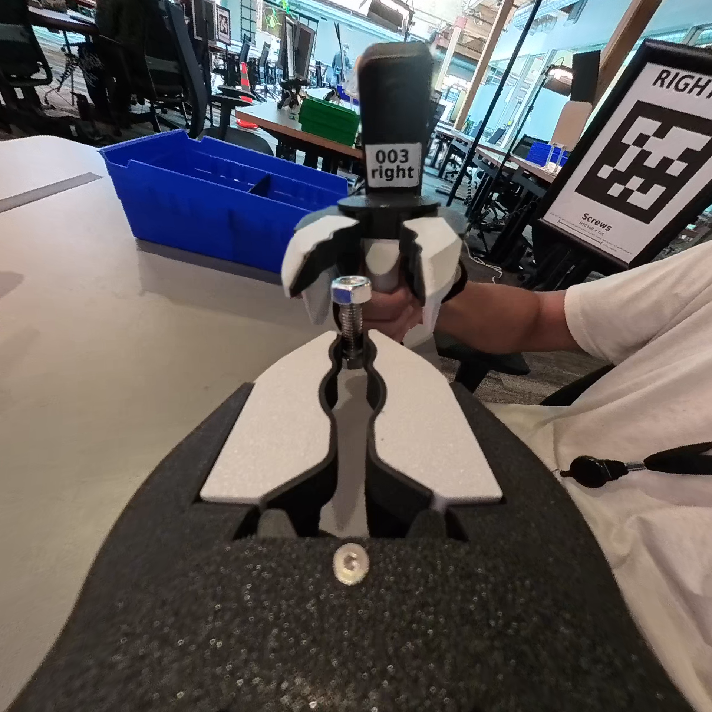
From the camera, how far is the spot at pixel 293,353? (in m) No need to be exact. Approx. 0.11 m
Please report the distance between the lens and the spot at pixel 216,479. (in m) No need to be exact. Approx. 0.07 m
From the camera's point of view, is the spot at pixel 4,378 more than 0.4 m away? Nope
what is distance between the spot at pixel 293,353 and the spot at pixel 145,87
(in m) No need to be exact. Approx. 3.85 m
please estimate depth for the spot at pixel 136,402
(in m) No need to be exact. Approx. 0.24 m
